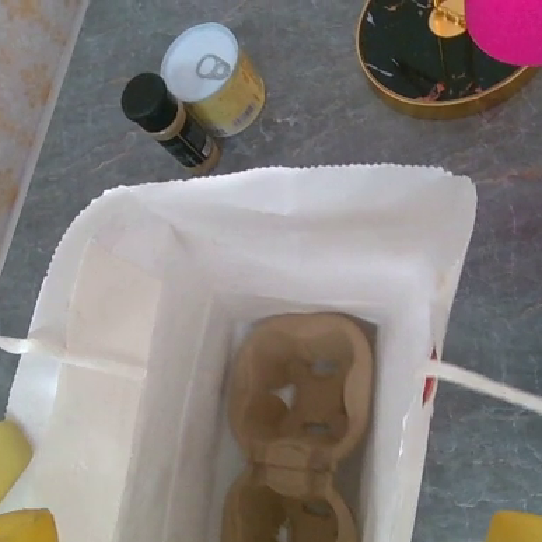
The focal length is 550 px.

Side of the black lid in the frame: left.
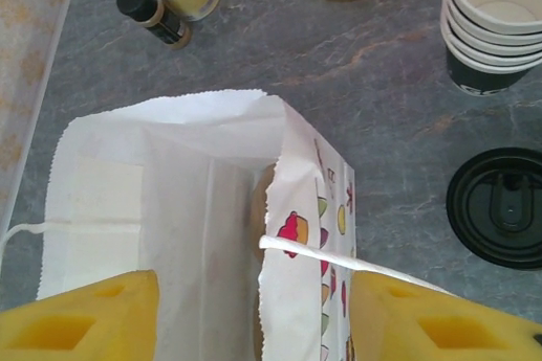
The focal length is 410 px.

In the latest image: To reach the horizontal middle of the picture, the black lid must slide left.
